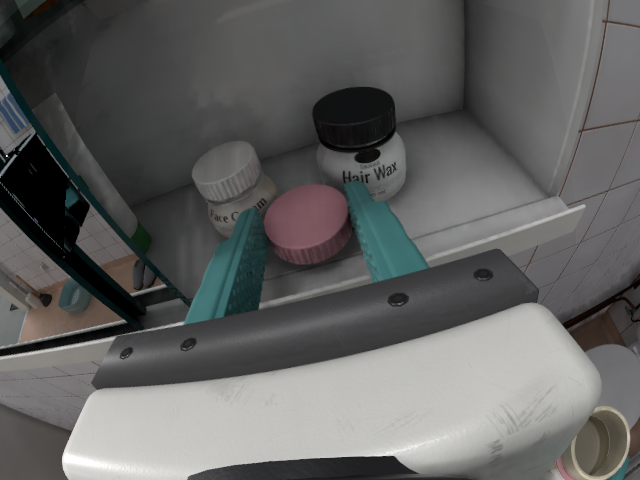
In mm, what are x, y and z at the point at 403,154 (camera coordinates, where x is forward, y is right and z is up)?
(201, 54, 55)

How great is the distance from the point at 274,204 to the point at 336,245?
48 millimetres

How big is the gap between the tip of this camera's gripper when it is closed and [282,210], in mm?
15

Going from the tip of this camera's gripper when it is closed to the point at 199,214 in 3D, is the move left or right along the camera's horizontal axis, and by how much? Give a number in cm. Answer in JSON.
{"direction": "left", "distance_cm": 8.9}

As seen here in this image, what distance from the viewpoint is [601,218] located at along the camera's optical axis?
488 mm

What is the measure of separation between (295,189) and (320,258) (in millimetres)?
50

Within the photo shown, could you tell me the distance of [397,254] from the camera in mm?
102

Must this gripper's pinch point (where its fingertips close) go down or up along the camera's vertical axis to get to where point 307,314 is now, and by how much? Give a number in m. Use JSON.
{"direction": "down", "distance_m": 0.032}

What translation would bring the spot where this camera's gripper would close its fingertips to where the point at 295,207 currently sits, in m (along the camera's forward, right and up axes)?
(0.006, -0.006, 0.004)

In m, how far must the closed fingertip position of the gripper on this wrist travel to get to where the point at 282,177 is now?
0.08

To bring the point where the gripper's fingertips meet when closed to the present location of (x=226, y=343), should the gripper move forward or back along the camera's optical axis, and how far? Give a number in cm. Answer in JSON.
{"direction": "back", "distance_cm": 11.6}

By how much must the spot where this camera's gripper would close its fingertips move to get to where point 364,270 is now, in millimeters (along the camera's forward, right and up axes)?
(1, 34, -32)

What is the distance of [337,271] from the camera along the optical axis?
0.621 feet

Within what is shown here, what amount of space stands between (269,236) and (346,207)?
4.6cm

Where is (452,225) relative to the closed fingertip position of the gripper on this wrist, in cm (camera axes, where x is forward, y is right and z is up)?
(0.7, 9.1, -0.6)

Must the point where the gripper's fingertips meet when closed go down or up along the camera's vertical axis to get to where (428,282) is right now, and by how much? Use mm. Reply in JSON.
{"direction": "down", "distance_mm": 24}

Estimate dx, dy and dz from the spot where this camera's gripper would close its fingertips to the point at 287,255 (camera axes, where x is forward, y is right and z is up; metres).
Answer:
(-0.004, -0.010, -0.023)

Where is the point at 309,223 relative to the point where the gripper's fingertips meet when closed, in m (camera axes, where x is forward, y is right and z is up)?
(-0.005, 0.003, -0.006)

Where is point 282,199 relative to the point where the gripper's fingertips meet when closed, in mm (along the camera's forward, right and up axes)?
(13, -15, 10)

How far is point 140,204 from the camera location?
0.930 feet
